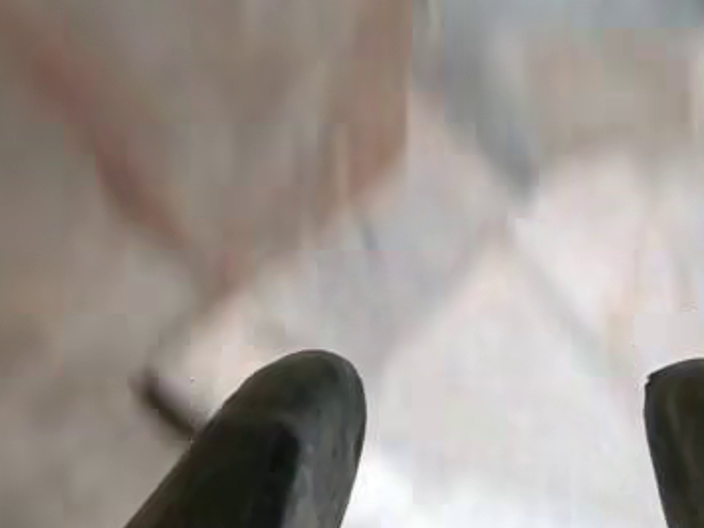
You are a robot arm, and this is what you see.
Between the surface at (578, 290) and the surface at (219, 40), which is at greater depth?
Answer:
the surface at (578, 290)
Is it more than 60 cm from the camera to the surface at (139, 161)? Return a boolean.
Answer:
false
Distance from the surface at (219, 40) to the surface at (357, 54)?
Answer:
about 9.4 cm
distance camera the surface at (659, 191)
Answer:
about 77.7 cm
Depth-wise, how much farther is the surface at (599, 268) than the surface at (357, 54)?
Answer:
about 36.4 cm
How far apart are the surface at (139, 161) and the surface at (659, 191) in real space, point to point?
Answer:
about 60.6 cm
